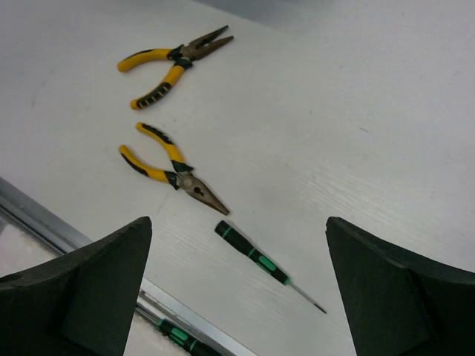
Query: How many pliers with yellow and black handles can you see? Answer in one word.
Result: Two
Query: The loose precision screwdriver located at [256, 258]: nearer than 230 millimetres to the end effector's fingertips? Return a boolean.
Result: True
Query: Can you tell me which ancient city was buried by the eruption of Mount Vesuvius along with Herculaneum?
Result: Pompeii was buried along with Herculaneum in AD 79.
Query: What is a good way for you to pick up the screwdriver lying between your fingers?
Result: Grip its handle, not the thin shaft.
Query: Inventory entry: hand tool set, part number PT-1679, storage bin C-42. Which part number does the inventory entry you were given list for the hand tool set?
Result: PT-1679
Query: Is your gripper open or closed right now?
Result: My gripper is open.
